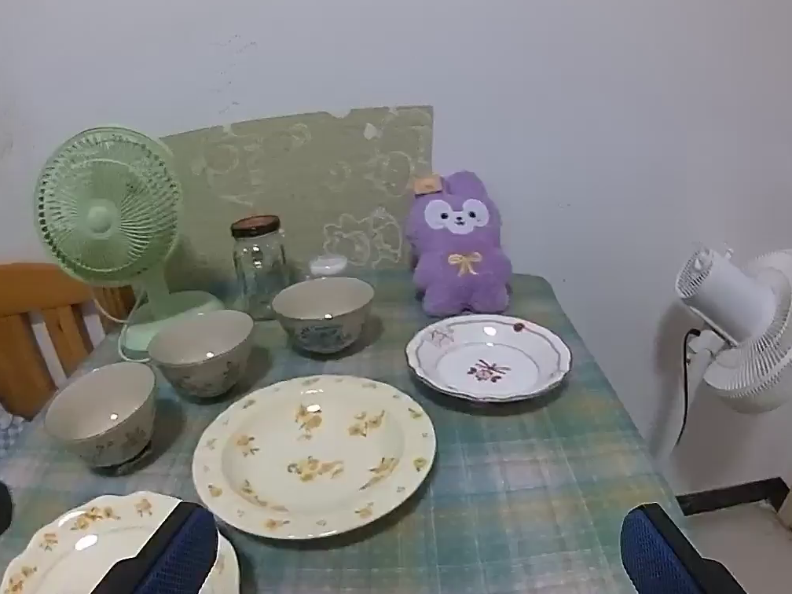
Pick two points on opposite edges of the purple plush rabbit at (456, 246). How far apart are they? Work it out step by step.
True size ≈ 12.2 cm
Endpoints: (415, 256), (500, 237)
Size in the image = √((500 − 415)² + (256 − 237)²) = 87 px
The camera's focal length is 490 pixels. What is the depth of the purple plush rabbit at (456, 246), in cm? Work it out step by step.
Depth = focal length × true size / size in the image = 490 × 12.2 / 87 = 68.7 cm
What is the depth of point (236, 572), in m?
0.28
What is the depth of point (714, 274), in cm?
61.1
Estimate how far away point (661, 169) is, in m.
0.70
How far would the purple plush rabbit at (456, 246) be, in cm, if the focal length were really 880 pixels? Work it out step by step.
Depth = focal length × true size / size in the image = 880 × 12.2 / 87 = 123.4 cm
